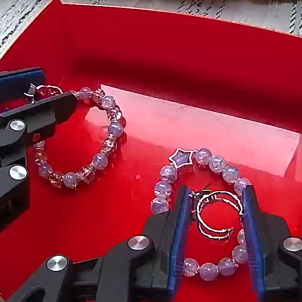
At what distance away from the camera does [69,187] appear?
16.9 centimetres

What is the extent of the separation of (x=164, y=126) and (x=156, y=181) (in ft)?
0.12

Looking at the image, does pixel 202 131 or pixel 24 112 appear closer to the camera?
pixel 24 112

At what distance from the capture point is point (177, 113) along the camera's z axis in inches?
6.91

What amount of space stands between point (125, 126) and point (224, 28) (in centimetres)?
8.8

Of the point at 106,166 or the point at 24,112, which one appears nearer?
the point at 24,112

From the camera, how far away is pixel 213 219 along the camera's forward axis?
0.466 ft

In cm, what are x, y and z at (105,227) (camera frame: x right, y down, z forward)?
(-2.8, 4.5, 15.5)

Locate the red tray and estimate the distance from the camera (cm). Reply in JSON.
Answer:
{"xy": [198, 40], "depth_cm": 15.2}

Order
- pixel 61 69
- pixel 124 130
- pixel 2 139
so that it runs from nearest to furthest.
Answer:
pixel 2 139, pixel 124 130, pixel 61 69

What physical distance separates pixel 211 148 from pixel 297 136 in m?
0.06

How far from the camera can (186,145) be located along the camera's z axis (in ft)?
0.54

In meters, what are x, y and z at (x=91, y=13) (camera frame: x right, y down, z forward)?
(-0.046, -0.093, 0.169)

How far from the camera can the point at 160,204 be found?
0.15m

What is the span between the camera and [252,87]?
6.37 inches

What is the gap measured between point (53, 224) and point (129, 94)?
103mm

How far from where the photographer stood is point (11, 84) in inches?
5.51

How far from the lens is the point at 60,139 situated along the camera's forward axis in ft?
0.61
